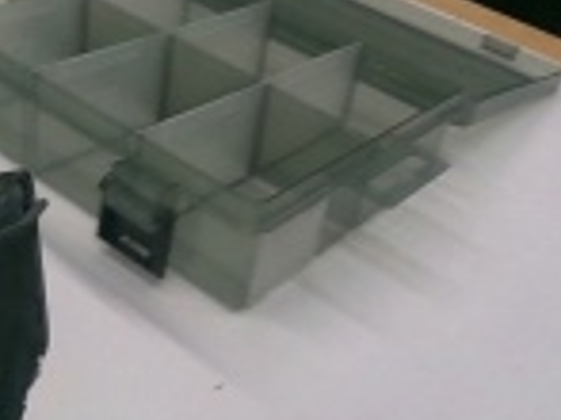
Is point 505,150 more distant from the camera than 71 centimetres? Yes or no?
no

